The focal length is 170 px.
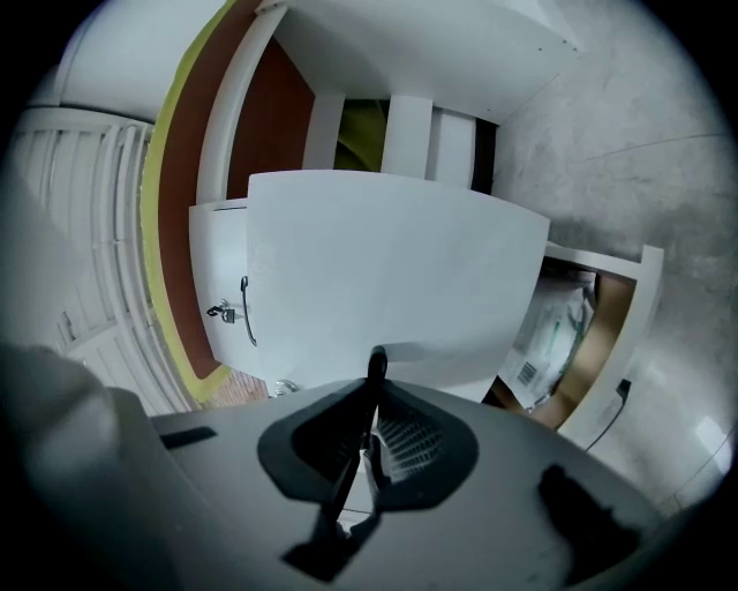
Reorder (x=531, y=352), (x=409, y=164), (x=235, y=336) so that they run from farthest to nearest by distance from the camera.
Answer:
1. (x=409, y=164)
2. (x=235, y=336)
3. (x=531, y=352)

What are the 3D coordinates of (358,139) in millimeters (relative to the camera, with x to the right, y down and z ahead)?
(-55, -606, 537)

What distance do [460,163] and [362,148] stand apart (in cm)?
37.7

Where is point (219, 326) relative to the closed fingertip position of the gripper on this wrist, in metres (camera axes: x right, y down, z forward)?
(-0.280, 0.003, 0.158)

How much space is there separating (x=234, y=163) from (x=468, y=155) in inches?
29.34

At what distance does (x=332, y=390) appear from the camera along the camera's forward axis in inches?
3.39

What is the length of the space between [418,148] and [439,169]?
0.395 ft

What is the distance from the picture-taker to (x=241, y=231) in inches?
7.62

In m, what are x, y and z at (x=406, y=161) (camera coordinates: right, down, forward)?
(0.114, -0.452, 0.493)

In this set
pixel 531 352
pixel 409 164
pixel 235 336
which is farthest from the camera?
pixel 409 164

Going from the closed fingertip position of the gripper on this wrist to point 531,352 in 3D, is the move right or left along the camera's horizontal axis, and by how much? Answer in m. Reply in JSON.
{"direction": "right", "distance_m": 0.221}

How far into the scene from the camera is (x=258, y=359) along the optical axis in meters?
0.269

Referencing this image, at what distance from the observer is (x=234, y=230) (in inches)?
7.65

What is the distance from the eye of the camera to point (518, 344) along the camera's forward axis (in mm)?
207

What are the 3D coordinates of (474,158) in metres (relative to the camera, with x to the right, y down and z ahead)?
(0.394, -0.532, 0.513)

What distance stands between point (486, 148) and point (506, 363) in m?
0.773

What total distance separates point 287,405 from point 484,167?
2.809 ft

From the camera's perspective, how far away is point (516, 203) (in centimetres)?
40.4

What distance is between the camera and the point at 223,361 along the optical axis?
30.3cm

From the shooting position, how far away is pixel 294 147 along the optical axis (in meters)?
0.442

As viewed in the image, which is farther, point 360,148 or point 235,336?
point 360,148

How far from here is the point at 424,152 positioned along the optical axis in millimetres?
476

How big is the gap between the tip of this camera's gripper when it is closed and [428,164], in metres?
0.707

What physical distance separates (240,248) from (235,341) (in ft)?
0.569

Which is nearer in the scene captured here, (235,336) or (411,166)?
(235,336)

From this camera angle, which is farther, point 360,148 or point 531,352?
point 360,148
